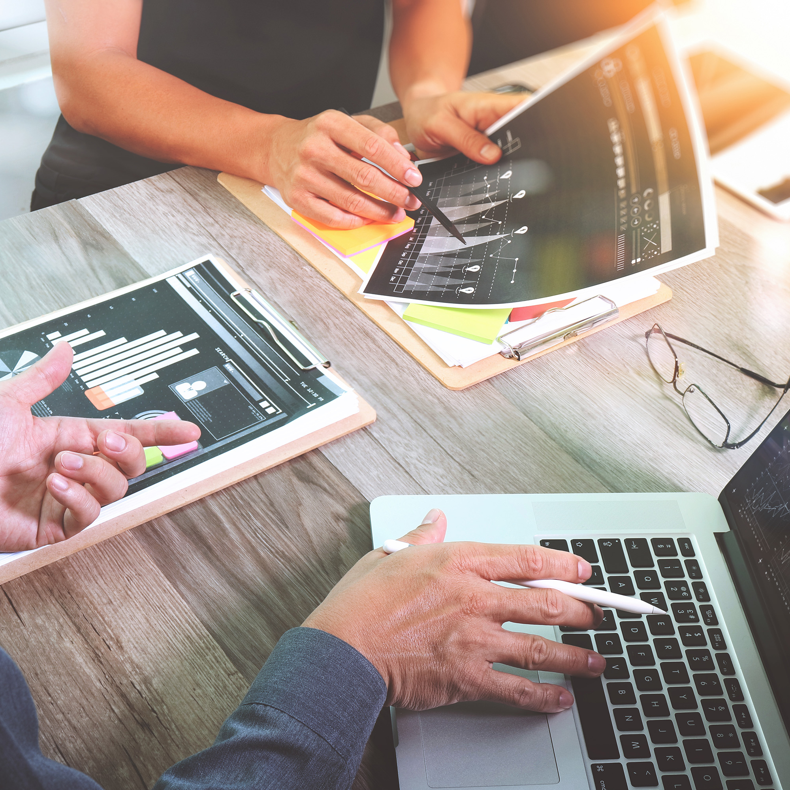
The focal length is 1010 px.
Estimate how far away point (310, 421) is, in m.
0.590
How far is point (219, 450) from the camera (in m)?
0.571
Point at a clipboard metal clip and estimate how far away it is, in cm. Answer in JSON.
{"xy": [553, 335], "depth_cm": 65.8}
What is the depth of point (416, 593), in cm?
49.5
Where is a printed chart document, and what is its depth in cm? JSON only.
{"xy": [141, 378], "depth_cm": 59.8}
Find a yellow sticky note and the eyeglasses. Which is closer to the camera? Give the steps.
Yellow sticky note: at (354, 235), depth ≈ 72.7 cm
Eyeglasses: at (700, 397), depth ≈ 63.3 cm
Compare the depths: 63.3 < 72.7
Answer: eyeglasses
